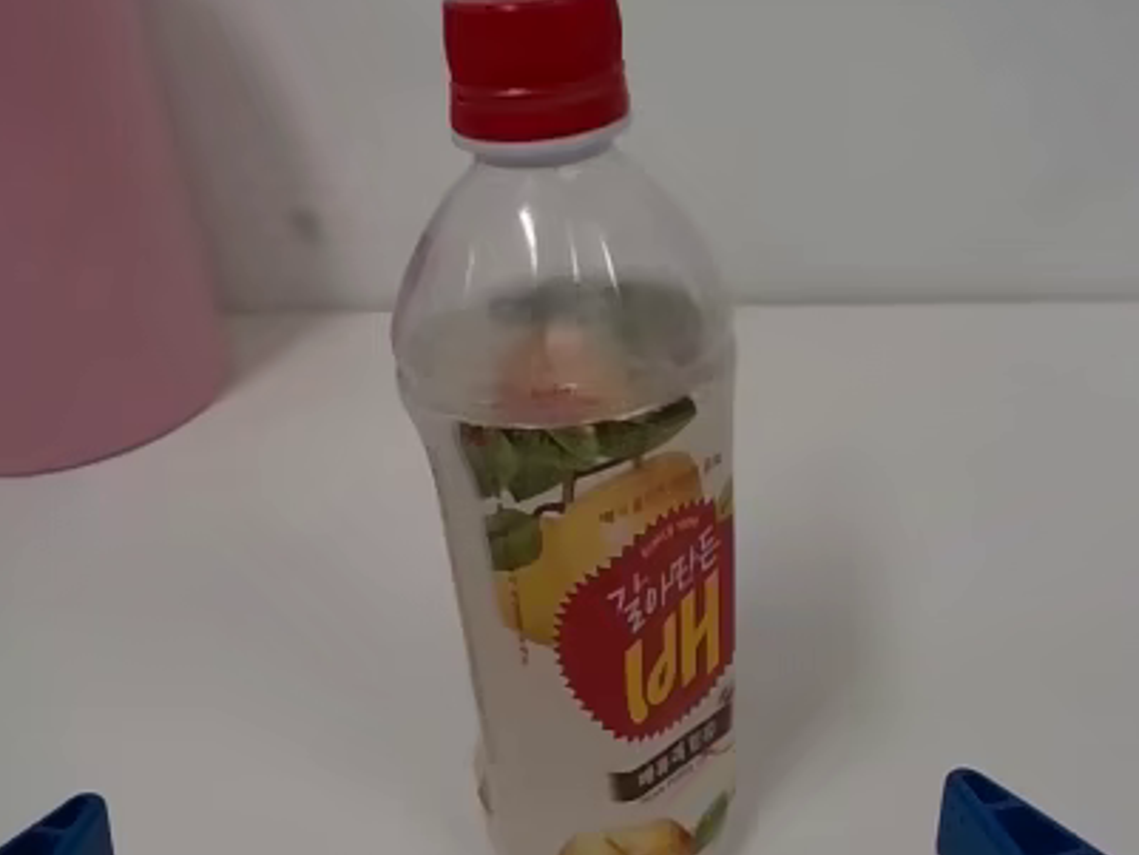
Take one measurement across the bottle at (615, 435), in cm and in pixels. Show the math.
Physical size ≈ 5.9 cm
Edge pixels: (433, 462), (731, 419)
Size in the image = √((731 − 433)² + (462 − 419)²) = 301 px
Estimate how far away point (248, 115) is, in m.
0.551
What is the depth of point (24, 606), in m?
0.406
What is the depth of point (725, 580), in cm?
24.3
